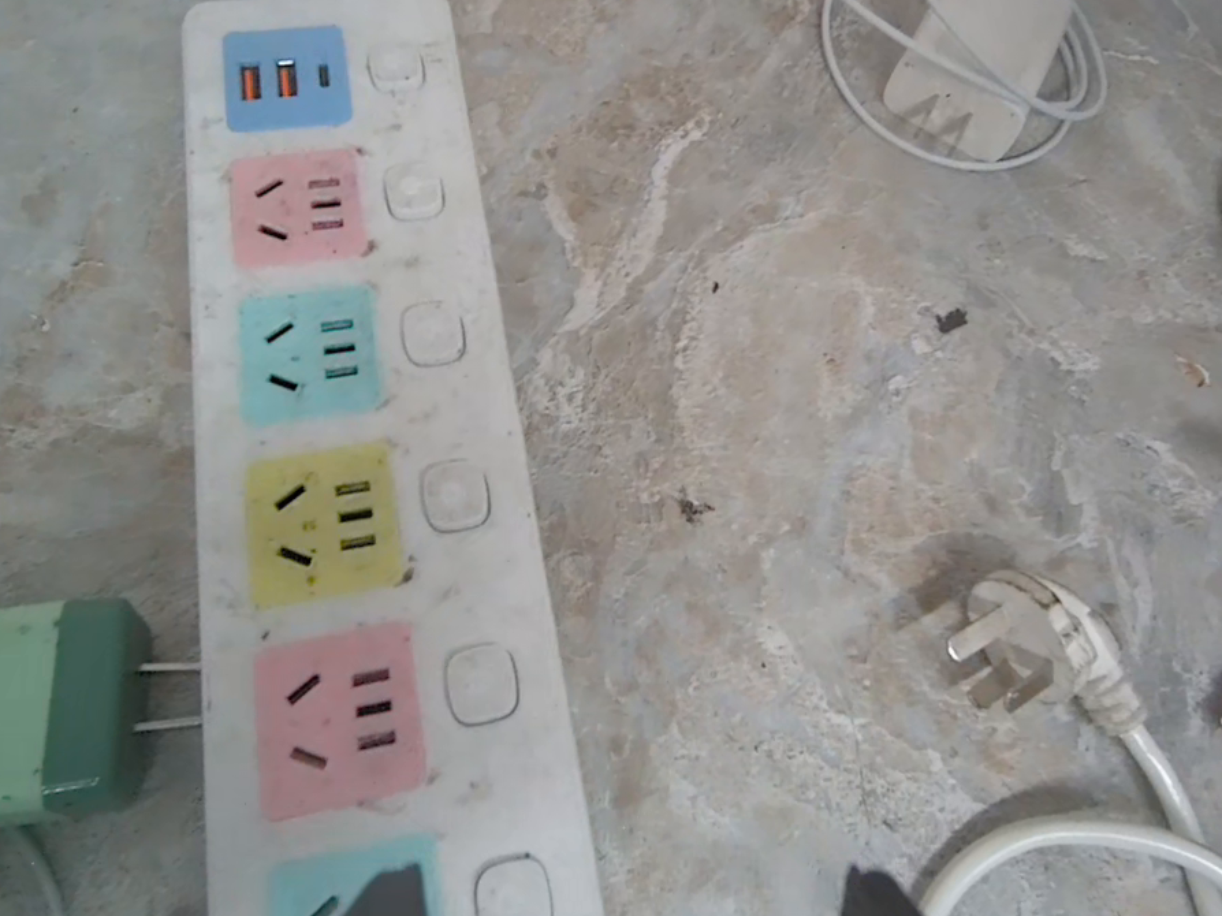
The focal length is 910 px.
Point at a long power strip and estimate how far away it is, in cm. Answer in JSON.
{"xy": [502, 395], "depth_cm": 23.5}
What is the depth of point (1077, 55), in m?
0.34
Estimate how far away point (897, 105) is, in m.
0.33
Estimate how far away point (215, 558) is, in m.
0.21
